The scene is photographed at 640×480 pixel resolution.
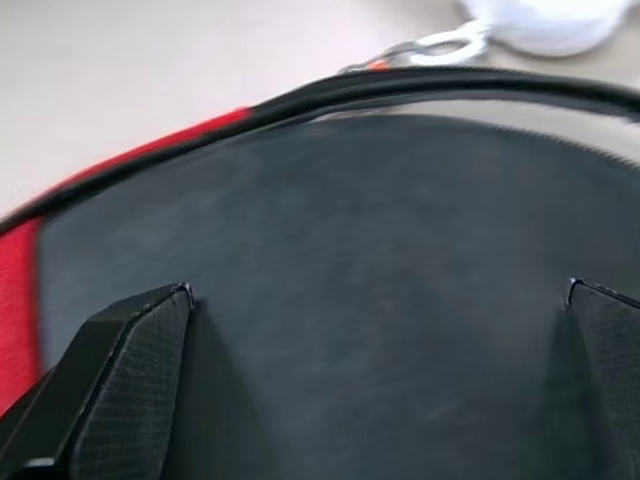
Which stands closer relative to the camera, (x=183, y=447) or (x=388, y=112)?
(x=183, y=447)

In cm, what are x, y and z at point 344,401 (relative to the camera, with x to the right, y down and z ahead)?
(0.4, 2.7, 9.4)

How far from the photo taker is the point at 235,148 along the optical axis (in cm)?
11.9

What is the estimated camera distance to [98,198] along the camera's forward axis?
0.111 meters

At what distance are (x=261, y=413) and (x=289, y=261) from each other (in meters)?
0.029

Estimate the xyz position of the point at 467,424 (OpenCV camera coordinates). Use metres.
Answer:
(0.024, 0.031, 0.093)

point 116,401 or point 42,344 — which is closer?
point 116,401

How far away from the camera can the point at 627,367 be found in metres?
0.084

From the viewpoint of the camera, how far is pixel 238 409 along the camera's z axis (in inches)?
3.65

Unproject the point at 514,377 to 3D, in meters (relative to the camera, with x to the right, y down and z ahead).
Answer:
(0.034, 0.024, 0.097)

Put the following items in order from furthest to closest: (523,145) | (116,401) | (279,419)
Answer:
(523,145) > (279,419) > (116,401)

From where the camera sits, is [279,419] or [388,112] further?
[388,112]

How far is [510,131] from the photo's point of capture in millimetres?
126

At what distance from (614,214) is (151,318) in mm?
94

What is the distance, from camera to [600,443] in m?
0.090

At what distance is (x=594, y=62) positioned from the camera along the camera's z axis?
16.6cm

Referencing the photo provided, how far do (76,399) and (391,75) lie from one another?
0.093 metres

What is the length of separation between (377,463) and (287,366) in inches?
0.86

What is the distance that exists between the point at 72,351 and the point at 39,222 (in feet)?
0.161

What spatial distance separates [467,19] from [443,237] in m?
0.091

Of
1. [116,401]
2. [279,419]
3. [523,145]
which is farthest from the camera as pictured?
[523,145]

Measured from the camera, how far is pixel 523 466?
0.292ft

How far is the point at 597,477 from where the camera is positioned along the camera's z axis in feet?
0.288
